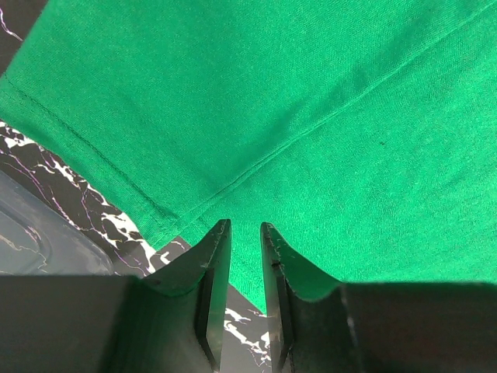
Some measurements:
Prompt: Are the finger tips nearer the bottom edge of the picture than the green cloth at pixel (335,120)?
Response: Yes

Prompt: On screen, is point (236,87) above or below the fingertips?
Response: Above

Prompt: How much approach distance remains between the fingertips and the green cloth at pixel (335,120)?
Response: About 36 millimetres

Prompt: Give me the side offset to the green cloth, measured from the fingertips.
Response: Right by 42 millimetres

